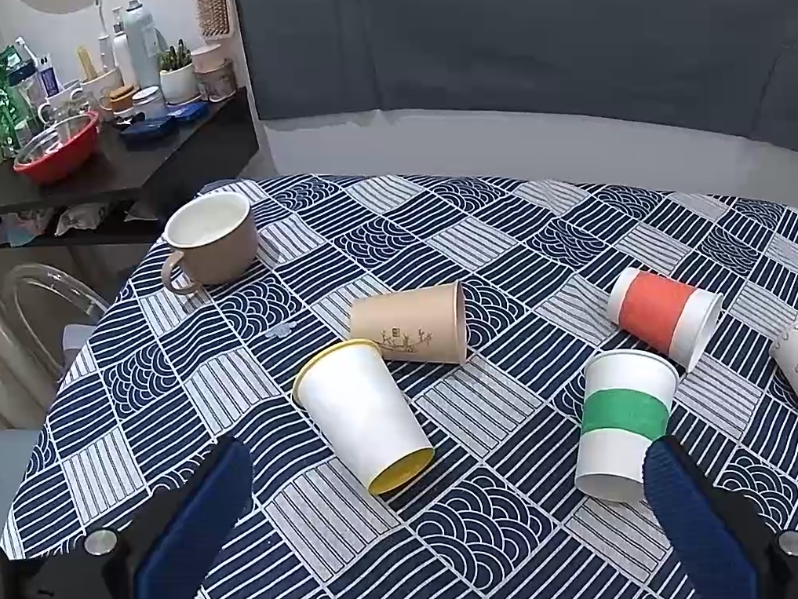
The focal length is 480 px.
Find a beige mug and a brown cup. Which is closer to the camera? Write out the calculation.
Beige mug: at (207, 246), depth ≈ 42.8 cm
Brown cup: at (411, 322), depth ≈ 36.5 cm
Depths: 36.5 < 42.8
Answer: brown cup
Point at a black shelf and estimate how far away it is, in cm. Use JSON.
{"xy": [109, 171], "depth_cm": 57.7}
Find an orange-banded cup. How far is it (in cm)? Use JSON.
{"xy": [662, 314], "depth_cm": 37.0}
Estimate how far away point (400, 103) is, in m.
0.78
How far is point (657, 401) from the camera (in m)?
0.30
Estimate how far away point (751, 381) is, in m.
0.38
